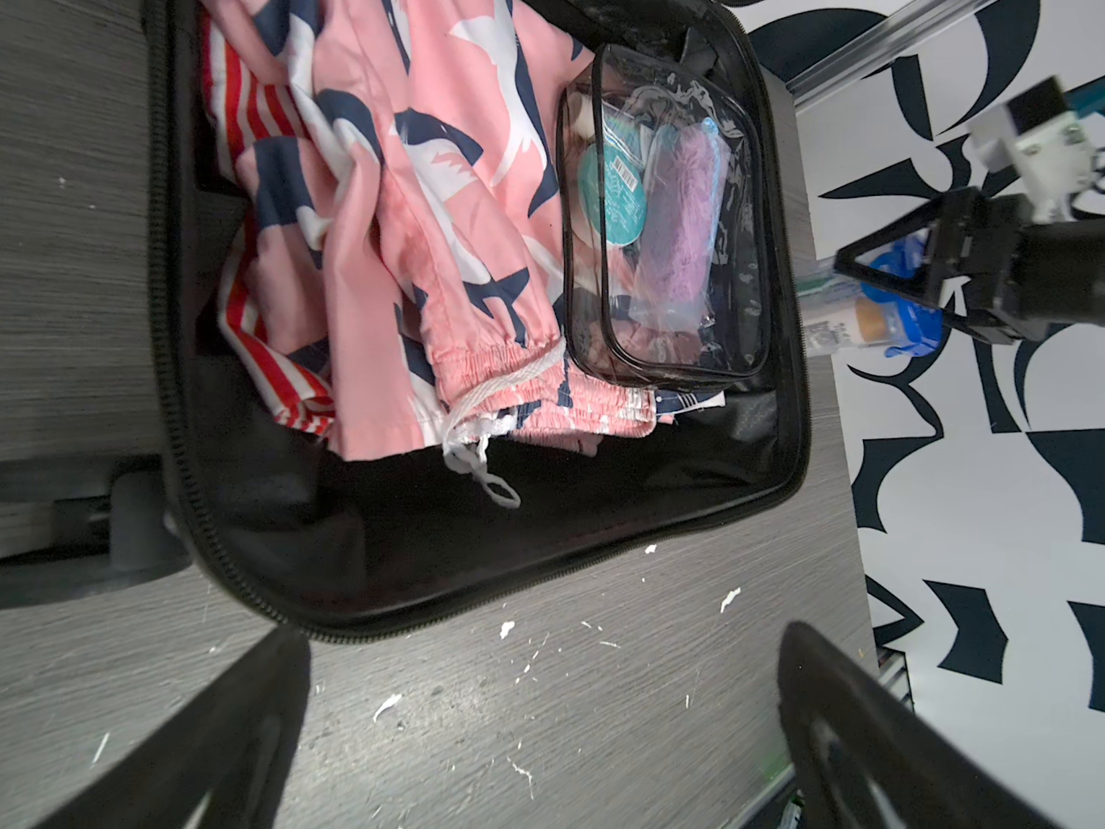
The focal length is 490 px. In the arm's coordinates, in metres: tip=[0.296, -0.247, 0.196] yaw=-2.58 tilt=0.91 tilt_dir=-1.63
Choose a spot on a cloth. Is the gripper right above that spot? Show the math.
Cloth: at (382, 76)
Spot straight below the gripper: (396, 606)
Error right in the picture ≈ -0.015 m
Error up in the picture ≈ 0.173 m
Picture right, in the arm's axes = (cos(yaw), sin(yaw)) = (cos(-2.58), sin(-2.58)) = (-0.846, -0.533)
Picture up, in the arm's axes = (-sin(yaw), cos(yaw)) = (0.533, -0.846)
Move = error right * picture right + error up * picture up = -0.015 * (-0.846, -0.533) + 0.173 * (0.533, -0.846) = (0.105, -0.138) m
New position = tip + move = (0.296, -0.247) + (0.105, -0.138) = (0.401, -0.385) m
Length of the move = sqrt(0.105^2 + (-0.138)^2) = 0.173 m
Lined up (within 0.02 m)? 0.173 >= 0.02, so no
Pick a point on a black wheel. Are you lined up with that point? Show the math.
Black wheel: at (79, 476)
Spot straight below the gripper: (396, 606)
Error right in the picture ≈ -0.083 m
Error up in the picture ≈ 0.036 m
Picture right, in the arm's axes = (cos(yaw), sin(yaw)) = (cos(-2.58), sin(-2.58)) = (-0.846, -0.533)
Picture up, in the arm's axes = (-sin(yaw), cos(yaw)) = (0.533, -0.846)
Move = error right * picture right + error up * picture up = -0.083 * (-0.846, -0.533) + 0.036 * (0.533, -0.846) = (0.089, 0.014) m
New position = tip + move = (0.296, -0.247) + (0.089, 0.014) = (0.385, -0.233) m
Length of the move = sqrt(0.089^2 + 0.014^2) = 0.090 m
Lined up (within 0.02 m)? 0.090 >= 0.02, so no
